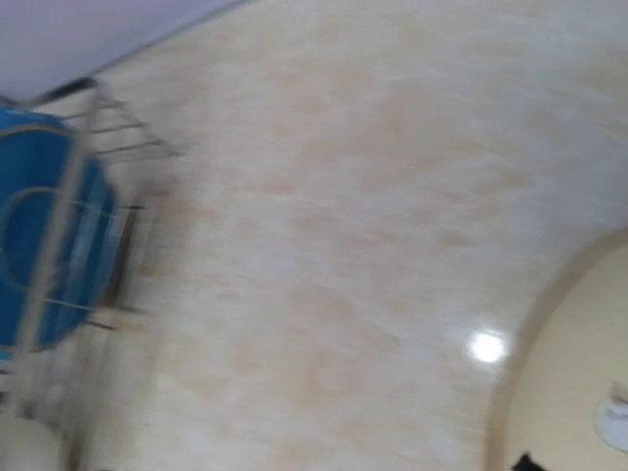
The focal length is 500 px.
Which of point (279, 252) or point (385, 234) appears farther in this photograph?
point (279, 252)

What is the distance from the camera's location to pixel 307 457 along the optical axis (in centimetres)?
28.8

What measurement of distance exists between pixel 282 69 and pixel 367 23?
8.2cm

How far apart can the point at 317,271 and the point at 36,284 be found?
0.196 metres

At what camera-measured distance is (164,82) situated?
0.515 m

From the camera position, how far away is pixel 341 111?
0.356 meters

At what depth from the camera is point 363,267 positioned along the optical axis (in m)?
0.307

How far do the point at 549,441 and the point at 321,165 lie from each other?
22.8 centimetres

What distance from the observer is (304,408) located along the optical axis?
0.300 metres

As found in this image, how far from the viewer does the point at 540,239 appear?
249 millimetres

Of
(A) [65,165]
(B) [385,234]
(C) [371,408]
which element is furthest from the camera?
(A) [65,165]

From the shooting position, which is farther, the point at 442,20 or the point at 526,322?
the point at 442,20

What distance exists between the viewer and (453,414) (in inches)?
9.74

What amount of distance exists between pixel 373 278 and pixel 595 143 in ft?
0.486

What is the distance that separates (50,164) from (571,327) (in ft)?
1.174

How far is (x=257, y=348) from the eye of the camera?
33.5 centimetres

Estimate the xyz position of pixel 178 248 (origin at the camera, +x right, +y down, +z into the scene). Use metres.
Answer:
(-0.111, 0.011, 0.415)

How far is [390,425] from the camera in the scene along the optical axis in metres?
0.266

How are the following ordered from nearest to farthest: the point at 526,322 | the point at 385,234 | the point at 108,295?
the point at 526,322 < the point at 385,234 < the point at 108,295

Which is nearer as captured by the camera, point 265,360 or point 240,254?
point 265,360

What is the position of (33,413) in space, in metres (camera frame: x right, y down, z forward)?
(-0.297, 0.192, 0.483)

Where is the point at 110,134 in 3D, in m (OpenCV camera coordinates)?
(-0.231, -0.118, 0.553)

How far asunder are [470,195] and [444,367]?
98mm
